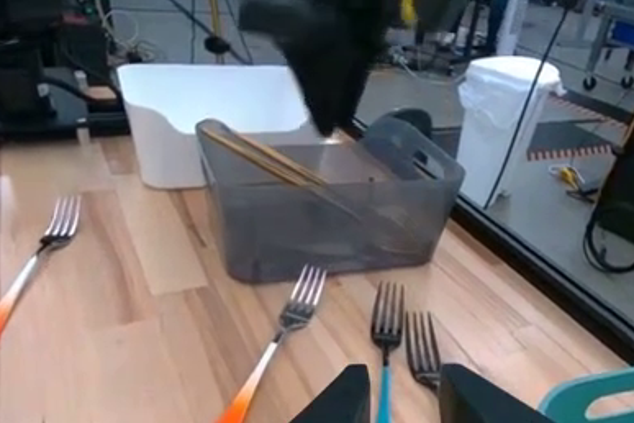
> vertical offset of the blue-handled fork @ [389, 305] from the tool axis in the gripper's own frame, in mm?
down: 94 millimeters
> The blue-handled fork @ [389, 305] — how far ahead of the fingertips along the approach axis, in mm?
275 millimeters
